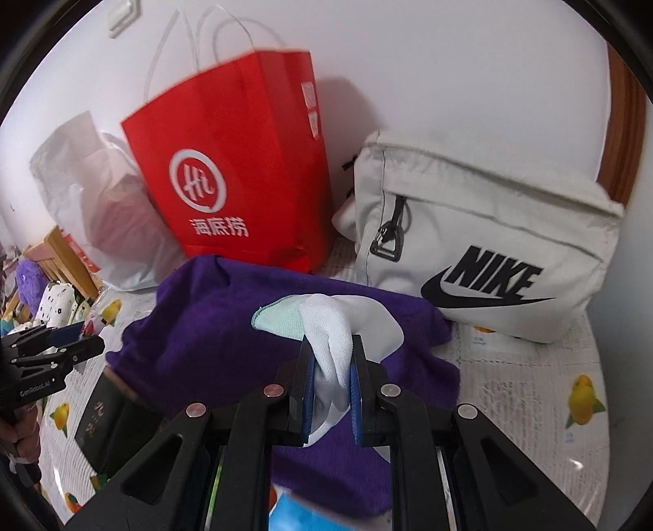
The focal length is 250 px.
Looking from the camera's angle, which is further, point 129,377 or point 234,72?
point 129,377

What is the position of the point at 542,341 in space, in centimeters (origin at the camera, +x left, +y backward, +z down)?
(-24.5, -20.8, 7.4)

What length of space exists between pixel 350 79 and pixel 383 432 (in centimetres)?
34.0

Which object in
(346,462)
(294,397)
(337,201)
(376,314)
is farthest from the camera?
(337,201)

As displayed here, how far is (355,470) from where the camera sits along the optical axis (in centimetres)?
15.0

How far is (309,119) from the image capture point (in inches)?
9.12

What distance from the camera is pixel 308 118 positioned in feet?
0.753

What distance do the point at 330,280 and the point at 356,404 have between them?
0.205m

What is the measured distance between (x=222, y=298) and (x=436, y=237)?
0.893ft

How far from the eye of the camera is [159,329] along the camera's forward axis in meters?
0.274

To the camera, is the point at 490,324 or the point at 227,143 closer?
the point at 227,143

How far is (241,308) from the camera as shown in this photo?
0.993 feet

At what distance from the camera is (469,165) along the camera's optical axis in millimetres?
179

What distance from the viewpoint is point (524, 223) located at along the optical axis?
172 millimetres

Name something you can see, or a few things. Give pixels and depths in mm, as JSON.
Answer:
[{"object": "grey Nike bag", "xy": [490, 245], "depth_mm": 188}, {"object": "purple towel", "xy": [245, 327], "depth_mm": 282}, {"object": "white glove", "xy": [339, 327], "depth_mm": 113}]

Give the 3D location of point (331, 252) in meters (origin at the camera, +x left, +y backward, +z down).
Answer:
(0.000, -0.361, -0.036)

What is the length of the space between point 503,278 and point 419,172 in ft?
0.408

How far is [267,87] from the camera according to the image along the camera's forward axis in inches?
6.27
